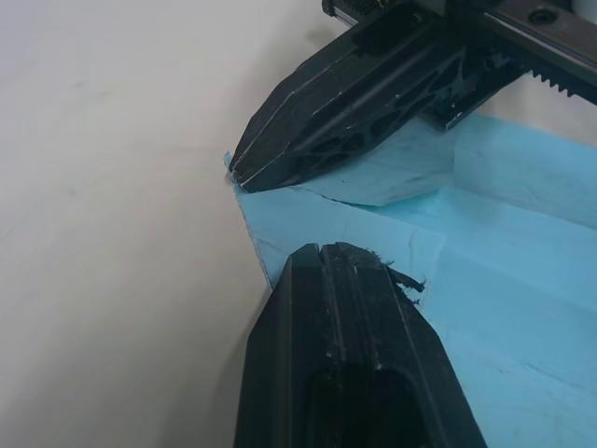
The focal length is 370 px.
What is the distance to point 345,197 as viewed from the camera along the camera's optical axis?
109 mm

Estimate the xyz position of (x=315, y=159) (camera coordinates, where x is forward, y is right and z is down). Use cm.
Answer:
(10.3, 0.5, -1.8)

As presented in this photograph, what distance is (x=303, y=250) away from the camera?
0.273 feet

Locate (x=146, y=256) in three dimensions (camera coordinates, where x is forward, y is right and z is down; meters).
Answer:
(0.097, -0.040, 0.009)

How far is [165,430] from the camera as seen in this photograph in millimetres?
76

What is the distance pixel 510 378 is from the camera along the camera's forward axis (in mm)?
83

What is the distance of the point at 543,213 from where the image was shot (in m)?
0.114

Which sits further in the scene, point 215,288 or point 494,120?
point 494,120

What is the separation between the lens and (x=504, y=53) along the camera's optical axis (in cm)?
9.1

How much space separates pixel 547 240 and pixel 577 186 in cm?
2.6

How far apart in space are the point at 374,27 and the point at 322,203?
0.164ft

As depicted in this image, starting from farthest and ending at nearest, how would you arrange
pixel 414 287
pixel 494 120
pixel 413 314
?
pixel 494 120
pixel 414 287
pixel 413 314

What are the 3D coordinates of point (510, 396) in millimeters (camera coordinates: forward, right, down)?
(81, 48, 39)

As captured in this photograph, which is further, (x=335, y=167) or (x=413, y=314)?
(x=335, y=167)

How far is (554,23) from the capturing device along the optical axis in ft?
0.271

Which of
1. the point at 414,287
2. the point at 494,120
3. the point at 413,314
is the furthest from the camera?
the point at 494,120

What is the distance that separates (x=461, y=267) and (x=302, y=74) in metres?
0.068

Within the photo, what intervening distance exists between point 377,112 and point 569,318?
0.072m

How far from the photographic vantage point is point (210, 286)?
0.313 ft

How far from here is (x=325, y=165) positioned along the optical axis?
0.353 ft

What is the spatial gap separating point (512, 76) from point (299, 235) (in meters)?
0.082

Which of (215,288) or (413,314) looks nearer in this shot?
(413,314)
